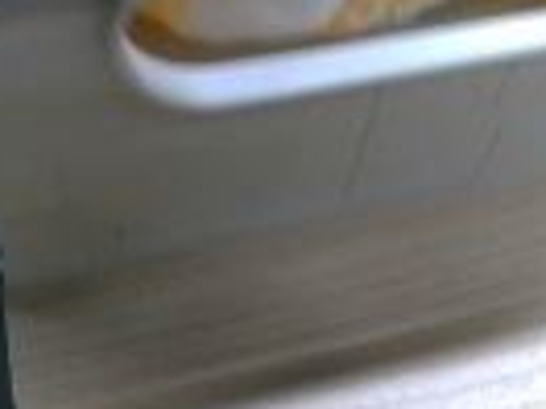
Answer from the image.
The range from the camera to the spot at pixel (72,163) is 12.7 cm.
Going straight from the spot at pixel (97,105) to the spot at pixel (117,175) covers 1.9 cm.
From the spot at pixel (213,47) to the spot at pixel (88,187) it is 4.5 cm.
In this photo, of the spot at pixel (88,187) and the spot at pixel (213,47), the more distant one is the spot at pixel (213,47).
Measured from the camera, the closer of the spot at pixel (97,105) and the spot at pixel (84,382) is the spot at pixel (97,105).
The camera is separated from the spot at pixel (366,113) by 13.5 cm.
